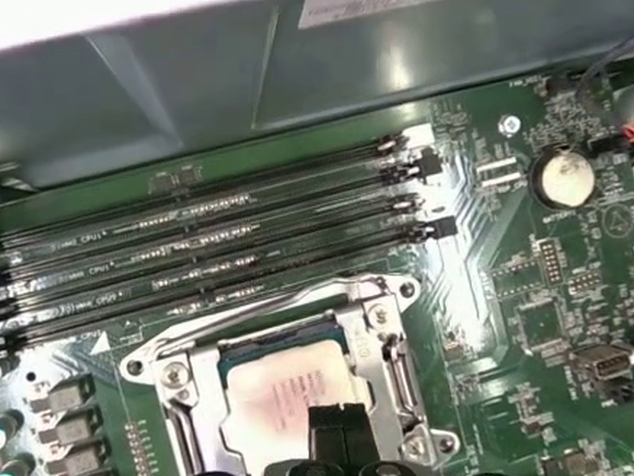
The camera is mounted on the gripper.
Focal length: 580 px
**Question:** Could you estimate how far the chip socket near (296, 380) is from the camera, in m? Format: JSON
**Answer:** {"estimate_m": 0.188}

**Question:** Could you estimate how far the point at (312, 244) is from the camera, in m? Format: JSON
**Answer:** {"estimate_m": 0.195}

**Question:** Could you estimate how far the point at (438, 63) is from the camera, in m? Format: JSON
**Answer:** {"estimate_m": 0.153}

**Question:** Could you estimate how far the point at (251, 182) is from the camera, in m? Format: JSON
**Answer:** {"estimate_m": 0.191}

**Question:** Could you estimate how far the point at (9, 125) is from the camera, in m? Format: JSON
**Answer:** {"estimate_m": 0.116}

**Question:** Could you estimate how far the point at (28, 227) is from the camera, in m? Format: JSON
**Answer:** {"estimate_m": 0.181}

